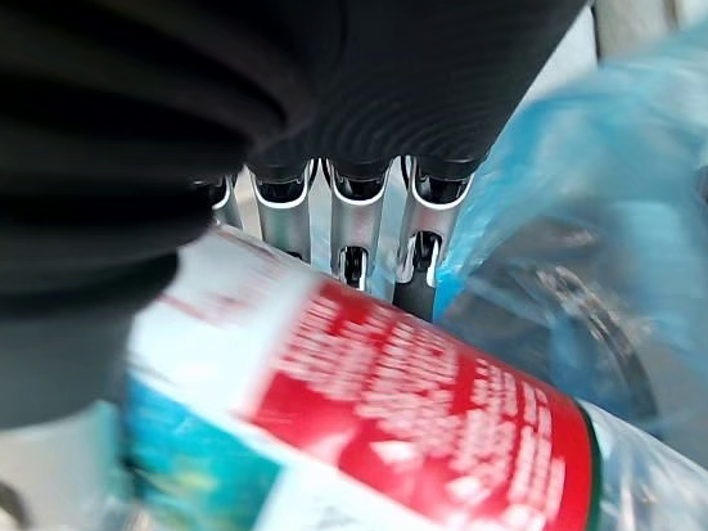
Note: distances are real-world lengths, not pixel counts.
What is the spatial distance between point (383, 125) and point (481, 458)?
0.209ft

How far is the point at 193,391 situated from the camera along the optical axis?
0.068 metres

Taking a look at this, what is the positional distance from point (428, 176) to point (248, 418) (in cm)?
7.4

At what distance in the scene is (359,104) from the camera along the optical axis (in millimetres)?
67

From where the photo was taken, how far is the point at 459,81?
66 millimetres

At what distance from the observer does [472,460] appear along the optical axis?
71mm

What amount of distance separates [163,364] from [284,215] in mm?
65

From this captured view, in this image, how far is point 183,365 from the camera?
2.71 inches

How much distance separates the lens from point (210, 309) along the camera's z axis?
7.5 cm

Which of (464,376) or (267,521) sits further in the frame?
(464,376)

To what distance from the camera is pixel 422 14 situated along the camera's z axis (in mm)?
53

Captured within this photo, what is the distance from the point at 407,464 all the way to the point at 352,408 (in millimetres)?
14

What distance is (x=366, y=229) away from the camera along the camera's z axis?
133mm

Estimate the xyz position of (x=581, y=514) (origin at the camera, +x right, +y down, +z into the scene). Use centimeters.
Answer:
(4.3, 4.7, 7.3)

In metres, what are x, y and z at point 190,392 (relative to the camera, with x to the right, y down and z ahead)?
(-0.030, 0.023, 0.067)

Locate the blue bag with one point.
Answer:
[598,201]

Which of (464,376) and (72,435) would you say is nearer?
(72,435)
